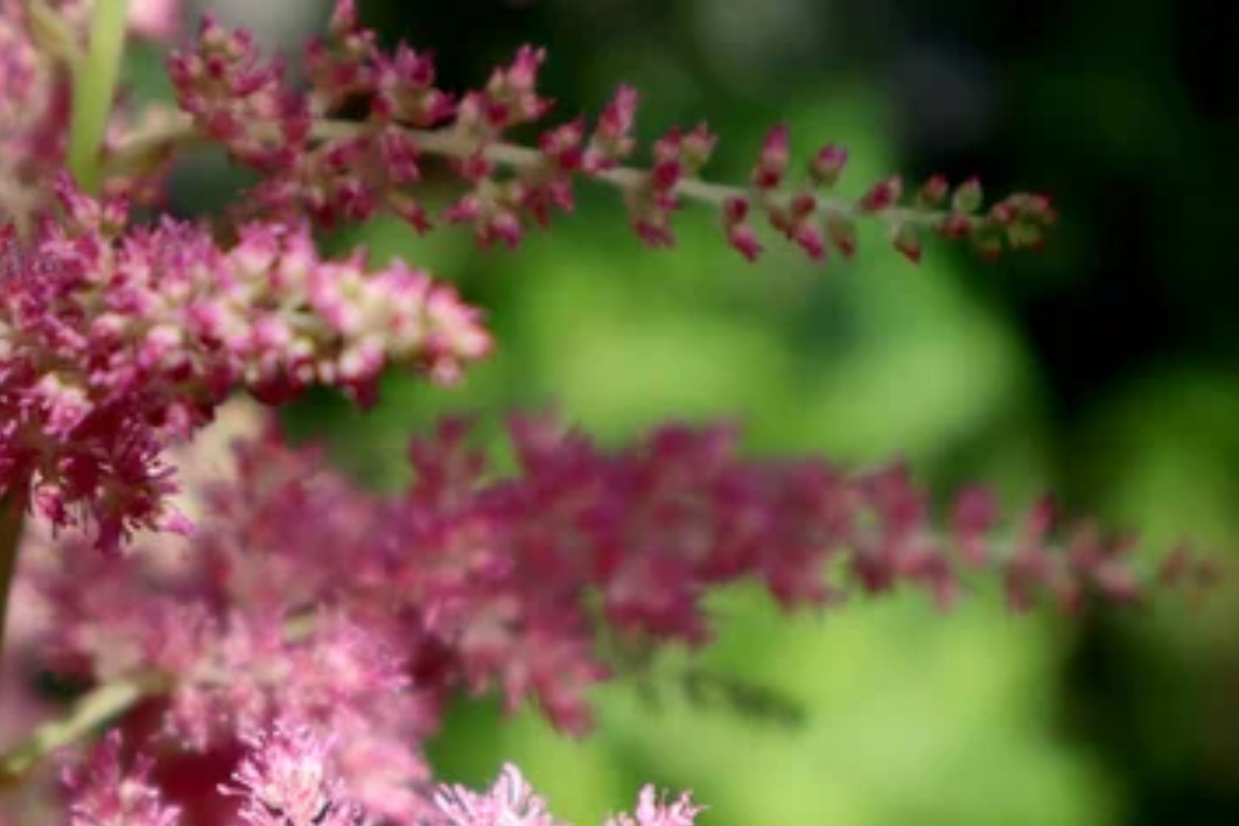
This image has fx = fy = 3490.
[request] Not the length, the width: how wide is the astilbe flower plume at column 509, row 579? Report lengths in inches. Reply in plain English.
[reply] That'd be about 1 inch.
[request] What is the true length of the astilbe flower plume at column 509, row 579, not its size in pixels? Report lengths in inches. Reply in plain English.
[reply] 5 inches.
[request] How far does the astilbe flower plume at column 509, row 579 lie from the point of view of this shot? Report lengths in inches. Reply in plain English.
[reply] Its depth is about 14 inches.
